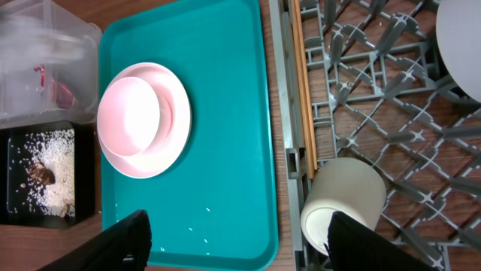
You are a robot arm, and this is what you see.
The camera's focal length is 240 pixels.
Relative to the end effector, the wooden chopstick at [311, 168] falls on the right.
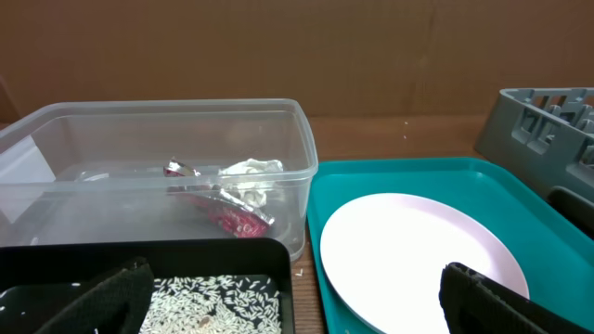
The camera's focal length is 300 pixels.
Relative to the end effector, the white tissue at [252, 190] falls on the left.
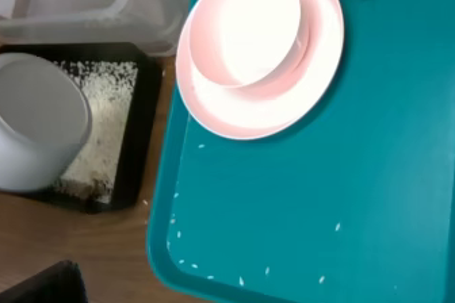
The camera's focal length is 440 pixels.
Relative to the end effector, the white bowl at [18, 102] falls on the left.
